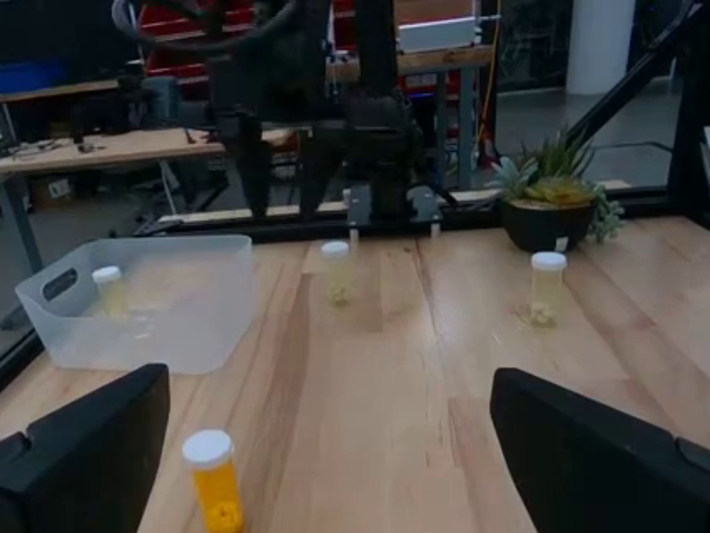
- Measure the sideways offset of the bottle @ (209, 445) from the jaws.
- 5.5 centimeters left
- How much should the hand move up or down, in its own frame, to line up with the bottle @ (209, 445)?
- 11.3 centimeters down
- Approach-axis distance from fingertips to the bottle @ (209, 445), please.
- 14.7 centimeters
